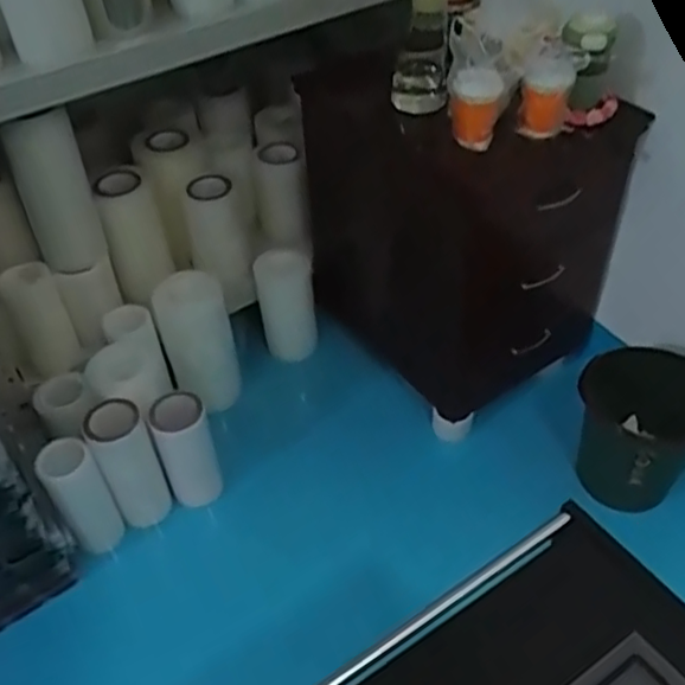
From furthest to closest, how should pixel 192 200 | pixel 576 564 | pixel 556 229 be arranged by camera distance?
1. pixel 192 200
2. pixel 556 229
3. pixel 576 564

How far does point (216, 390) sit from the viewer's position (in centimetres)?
163.8

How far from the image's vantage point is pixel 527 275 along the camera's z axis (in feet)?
5.044

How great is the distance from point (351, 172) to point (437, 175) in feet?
0.651

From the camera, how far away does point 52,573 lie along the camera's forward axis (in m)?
1.368

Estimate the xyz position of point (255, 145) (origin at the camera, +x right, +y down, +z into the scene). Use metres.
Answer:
(-0.229, -0.518, 1.917)

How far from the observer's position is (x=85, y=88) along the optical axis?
51.47 inches

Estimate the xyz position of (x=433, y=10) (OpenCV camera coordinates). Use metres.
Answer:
(0.174, -0.640, 1.404)

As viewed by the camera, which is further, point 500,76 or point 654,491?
point 654,491

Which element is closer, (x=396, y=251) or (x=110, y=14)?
(x=110, y=14)

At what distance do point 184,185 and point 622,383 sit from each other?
1075 millimetres

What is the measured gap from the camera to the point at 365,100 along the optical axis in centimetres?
152.7

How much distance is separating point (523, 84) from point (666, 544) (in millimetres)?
1096

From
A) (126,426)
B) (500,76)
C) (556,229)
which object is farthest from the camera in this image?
(556,229)

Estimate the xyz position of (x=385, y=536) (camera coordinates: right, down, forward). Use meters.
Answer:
(0.104, 0.466, 1.756)

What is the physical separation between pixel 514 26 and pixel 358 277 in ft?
2.114

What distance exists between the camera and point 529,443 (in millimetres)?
1857

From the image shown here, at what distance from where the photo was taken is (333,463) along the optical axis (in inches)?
68.26

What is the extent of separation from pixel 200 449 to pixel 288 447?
354mm

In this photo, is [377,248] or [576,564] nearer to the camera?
[576,564]

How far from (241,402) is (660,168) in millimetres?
1097

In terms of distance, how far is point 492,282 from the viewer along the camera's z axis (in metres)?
1.587

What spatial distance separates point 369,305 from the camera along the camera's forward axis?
1.792 meters
